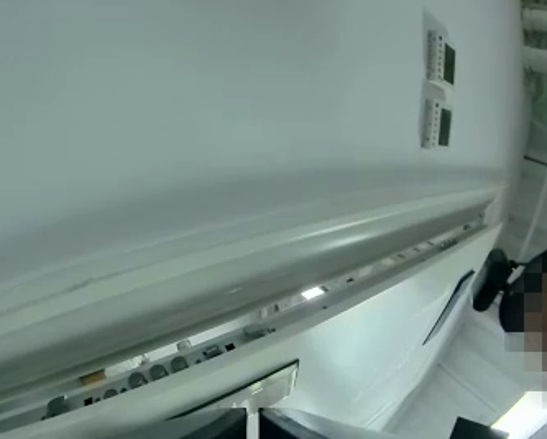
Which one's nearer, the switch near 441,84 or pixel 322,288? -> pixel 322,288
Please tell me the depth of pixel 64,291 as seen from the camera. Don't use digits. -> one hundred sixty-one millimetres
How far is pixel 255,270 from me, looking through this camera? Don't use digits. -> two hundred sixty-one millimetres
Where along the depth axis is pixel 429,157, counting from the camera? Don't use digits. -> four hundred twenty-four millimetres
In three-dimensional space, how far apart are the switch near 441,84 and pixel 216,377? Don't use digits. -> five hundred eighty-two millimetres
